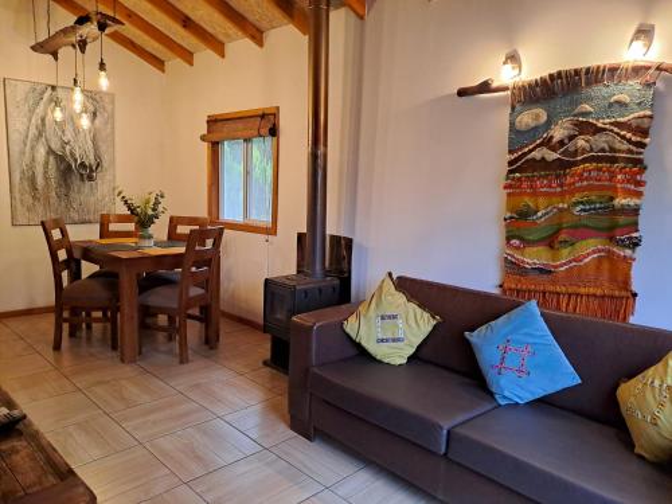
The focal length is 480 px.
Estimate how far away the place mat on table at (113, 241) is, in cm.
403.3
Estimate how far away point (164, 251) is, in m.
3.518
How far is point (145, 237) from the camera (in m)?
3.730
